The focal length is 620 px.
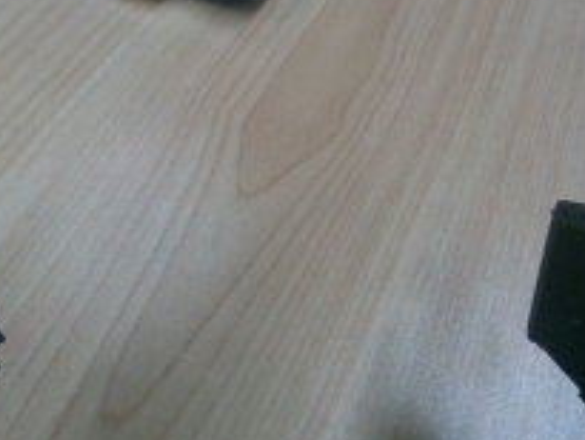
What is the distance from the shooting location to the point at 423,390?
123 mm

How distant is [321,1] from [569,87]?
0.243 feet

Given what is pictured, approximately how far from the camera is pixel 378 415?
0.388 feet

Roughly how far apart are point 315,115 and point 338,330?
0.198 feet

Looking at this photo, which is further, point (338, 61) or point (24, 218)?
point (338, 61)

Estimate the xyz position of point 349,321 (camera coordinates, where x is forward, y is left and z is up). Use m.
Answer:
(0.129, -0.011, -0.020)

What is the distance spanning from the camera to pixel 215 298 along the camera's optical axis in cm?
12.8

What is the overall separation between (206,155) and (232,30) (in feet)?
0.163

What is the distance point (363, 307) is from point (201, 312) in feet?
0.110

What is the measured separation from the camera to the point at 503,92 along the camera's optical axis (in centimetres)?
17.6

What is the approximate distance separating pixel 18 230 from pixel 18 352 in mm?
30

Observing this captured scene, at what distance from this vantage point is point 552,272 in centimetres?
9.5

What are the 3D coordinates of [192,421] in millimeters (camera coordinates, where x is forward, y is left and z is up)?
(112, 18, -37)

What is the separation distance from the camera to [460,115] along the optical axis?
169 mm

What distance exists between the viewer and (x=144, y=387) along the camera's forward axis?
115mm

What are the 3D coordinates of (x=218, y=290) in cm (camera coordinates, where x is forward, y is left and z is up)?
(12.9, 1.6, -1.5)

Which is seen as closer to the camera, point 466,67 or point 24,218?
point 24,218

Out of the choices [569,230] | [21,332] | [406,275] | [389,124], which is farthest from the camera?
[389,124]

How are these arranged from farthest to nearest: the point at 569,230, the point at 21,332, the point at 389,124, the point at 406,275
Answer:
1. the point at 389,124
2. the point at 406,275
3. the point at 21,332
4. the point at 569,230

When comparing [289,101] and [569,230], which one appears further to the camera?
[289,101]

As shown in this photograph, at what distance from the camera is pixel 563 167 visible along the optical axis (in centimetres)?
16.3

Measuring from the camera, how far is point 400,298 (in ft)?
0.439

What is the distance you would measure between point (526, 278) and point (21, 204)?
11.2 centimetres
